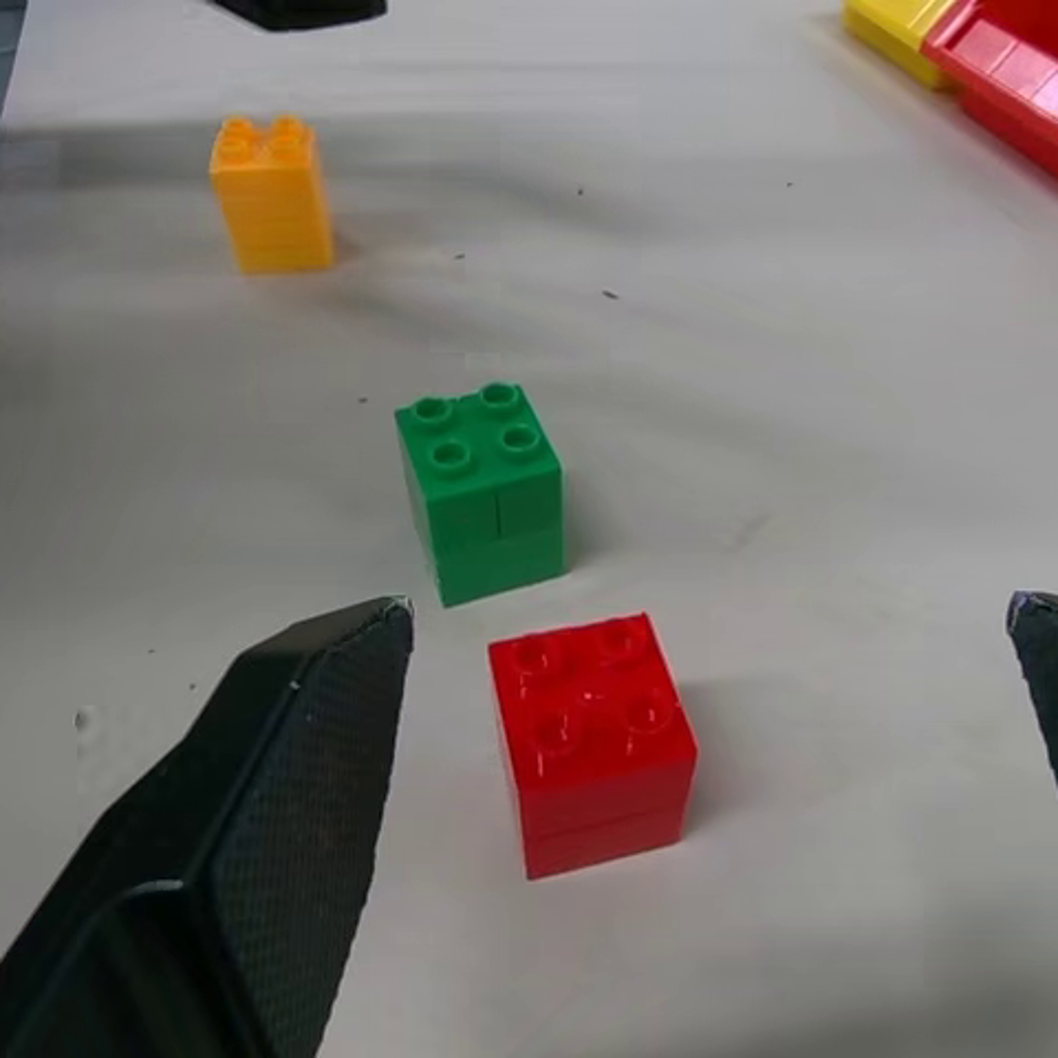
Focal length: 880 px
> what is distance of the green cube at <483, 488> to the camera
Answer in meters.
About 0.183 meters from the camera.
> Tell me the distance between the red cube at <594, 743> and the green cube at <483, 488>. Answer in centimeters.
Just about 6.3 centimeters.
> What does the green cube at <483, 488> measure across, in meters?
My estimate is 0.032 meters.
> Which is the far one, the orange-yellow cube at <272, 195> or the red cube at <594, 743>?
The orange-yellow cube is farther.
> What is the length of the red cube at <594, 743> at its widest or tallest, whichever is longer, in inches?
I make the red cube at <594, 743> about 1.8 inches.
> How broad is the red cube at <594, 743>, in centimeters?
3.1 centimeters, roughly.
